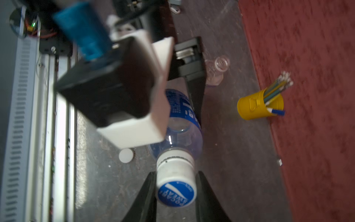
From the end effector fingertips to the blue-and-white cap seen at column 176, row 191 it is 1.4cm.
